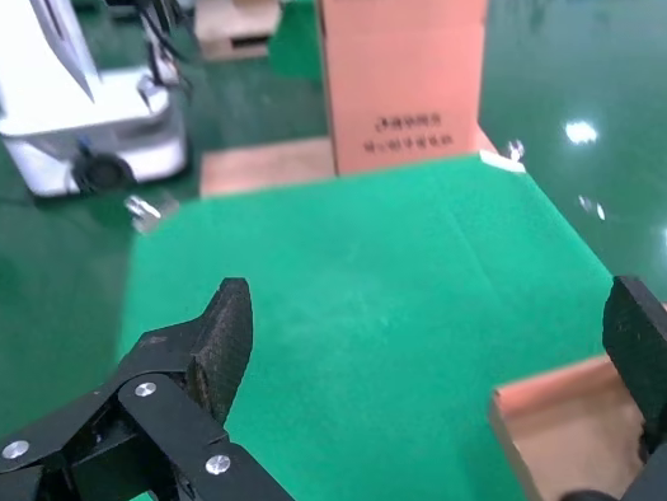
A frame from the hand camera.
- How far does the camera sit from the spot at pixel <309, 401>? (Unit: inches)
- 22.1 in
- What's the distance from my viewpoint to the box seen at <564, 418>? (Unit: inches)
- 20.1 in
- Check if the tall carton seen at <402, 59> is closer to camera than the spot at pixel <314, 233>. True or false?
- false
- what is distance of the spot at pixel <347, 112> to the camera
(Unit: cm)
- 143.0 cm
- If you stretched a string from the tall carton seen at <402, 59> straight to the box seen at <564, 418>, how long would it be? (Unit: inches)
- 41.3 in
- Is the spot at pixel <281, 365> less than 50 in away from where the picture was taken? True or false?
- true
